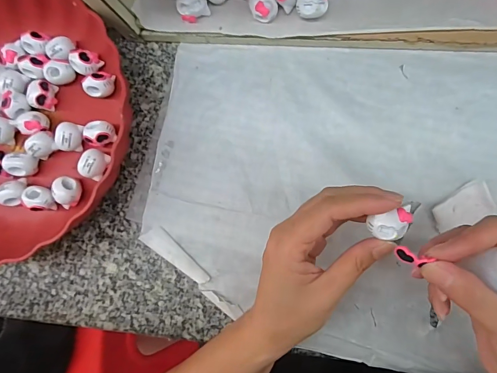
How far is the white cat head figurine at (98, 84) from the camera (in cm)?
30.9
